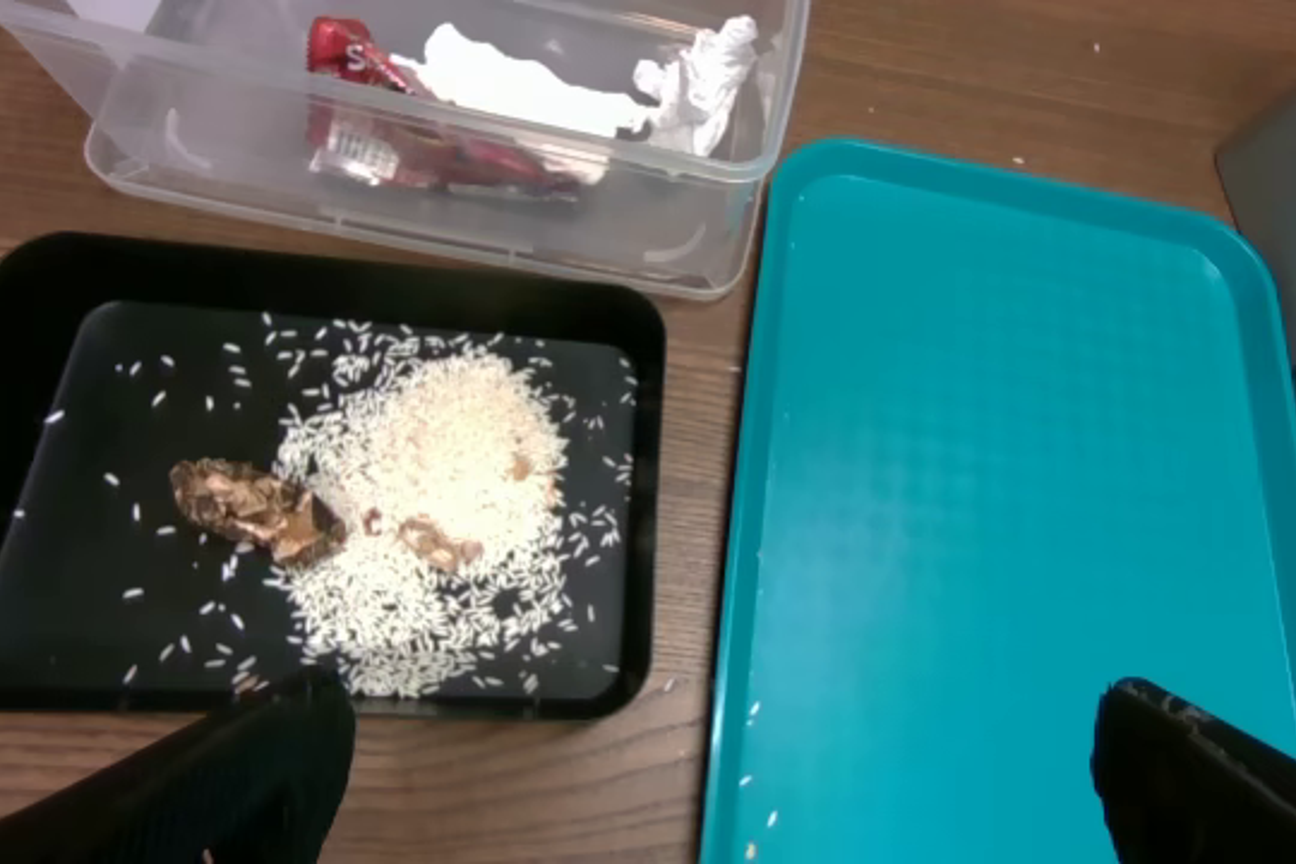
- the brown food scrap at pixel <236, 502> or the teal tray at pixel <1026, 526> farther away: The teal tray.
- distance from camera to the black tray at pixel <97, 301>: 341 mm.
- the brown food scrap at pixel <236, 502> longest visible dimension: 68 mm.
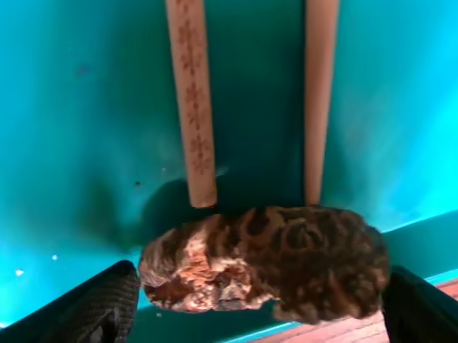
- distance from camera to the brown food scrap at pixel <299, 256>: 80 mm.
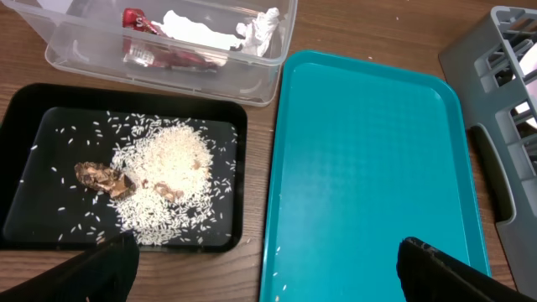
- distance from camera to the teal tray at pixel <372, 180>: 387 mm.
